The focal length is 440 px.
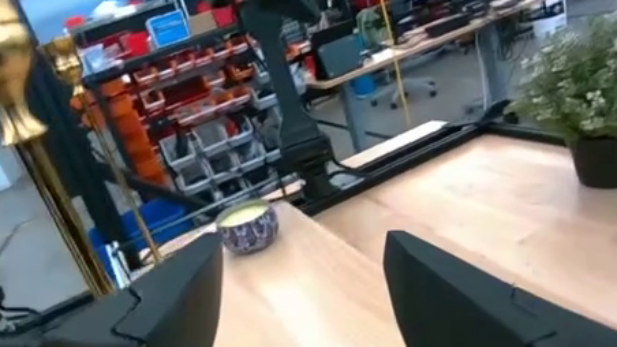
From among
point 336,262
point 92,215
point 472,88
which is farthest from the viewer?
point 472,88

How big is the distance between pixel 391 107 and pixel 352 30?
6.361ft

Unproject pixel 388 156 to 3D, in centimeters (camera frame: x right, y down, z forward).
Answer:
(15.7, -3.4, 91.4)

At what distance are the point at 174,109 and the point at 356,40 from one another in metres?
1.066

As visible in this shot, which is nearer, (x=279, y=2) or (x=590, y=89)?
(x=279, y=2)

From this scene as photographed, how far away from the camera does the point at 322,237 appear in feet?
1.409

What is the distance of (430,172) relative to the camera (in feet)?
2.766

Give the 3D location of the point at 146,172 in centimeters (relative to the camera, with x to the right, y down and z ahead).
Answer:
(-99.2, -0.4, 260.9)

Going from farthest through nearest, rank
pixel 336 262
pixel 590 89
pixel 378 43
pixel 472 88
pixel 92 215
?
pixel 472 88
pixel 378 43
pixel 92 215
pixel 590 89
pixel 336 262

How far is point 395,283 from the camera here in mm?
102

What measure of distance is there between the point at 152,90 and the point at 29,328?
178.4 centimetres

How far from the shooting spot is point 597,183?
2.093ft

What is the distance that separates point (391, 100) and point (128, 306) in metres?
4.613

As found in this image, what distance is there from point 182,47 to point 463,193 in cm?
179.8

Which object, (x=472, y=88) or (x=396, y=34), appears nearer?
(x=396, y=34)

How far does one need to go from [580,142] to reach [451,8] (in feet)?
9.205

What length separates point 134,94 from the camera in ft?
7.827

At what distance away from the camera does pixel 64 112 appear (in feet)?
1.990

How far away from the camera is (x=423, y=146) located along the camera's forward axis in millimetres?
934

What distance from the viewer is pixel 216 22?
220.4cm

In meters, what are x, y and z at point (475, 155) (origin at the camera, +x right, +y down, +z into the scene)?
(0.305, -0.034, 0.855)

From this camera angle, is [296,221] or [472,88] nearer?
[296,221]

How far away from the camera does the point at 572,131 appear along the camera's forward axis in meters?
0.596
